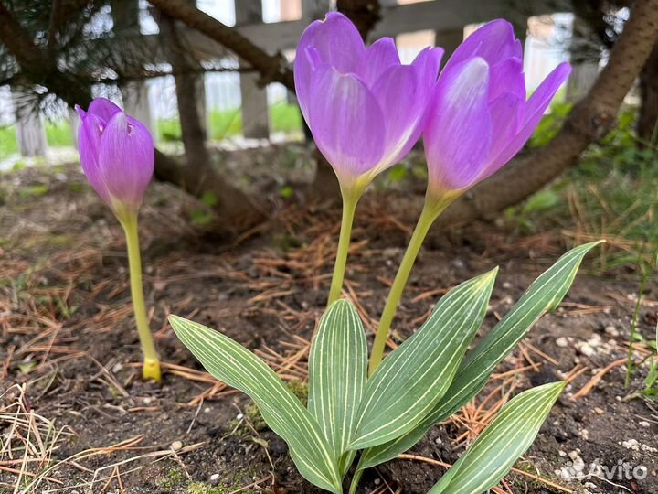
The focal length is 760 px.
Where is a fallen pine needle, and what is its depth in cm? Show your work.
Location: (598, 379)
Endpoints: (571, 400), (627, 357)
Span in the image = sqrt((627 - 571)^2 + (400 - 357)^2) = 71 px
True span: about 4.2 cm
Distance from the camera = focal length * true span / span in the image = 760 * 4.2 / 71 = 45.0 cm
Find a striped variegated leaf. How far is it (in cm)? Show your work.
Location: (491, 351)
Endpoints: (370, 467), (597, 241)
Span in the image = sqrt((597 - 370)^2 + (467 - 241)^2) = 320 px
True span: about 15.0 cm
Distance from the camera = focal length * true span / span in the image = 760 * 15.0 / 320 = 35.6 cm
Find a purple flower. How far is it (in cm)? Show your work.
Location: (360, 98)
Endpoints: (327, 14), (389, 166)
Span in the image = sqrt((389 - 327)^2 + (166 - 14)^2) = 164 px
True span: about 7.4 cm
Distance from the camera = focal length * true span / span in the image = 760 * 7.4 / 164 = 34.3 cm
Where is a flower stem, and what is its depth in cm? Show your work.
Location: (402, 278)
Endpoints: (369, 371), (433, 201)
Span in the image = sqrt((433 - 369)^2 + (371 - 201)^2) = 182 px
True span: about 8.9 cm
Distance from the camera = focal length * true span / span in the image = 760 * 8.9 / 182 = 37.2 cm
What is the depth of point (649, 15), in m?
0.555
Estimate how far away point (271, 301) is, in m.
0.564
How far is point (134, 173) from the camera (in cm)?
40.1
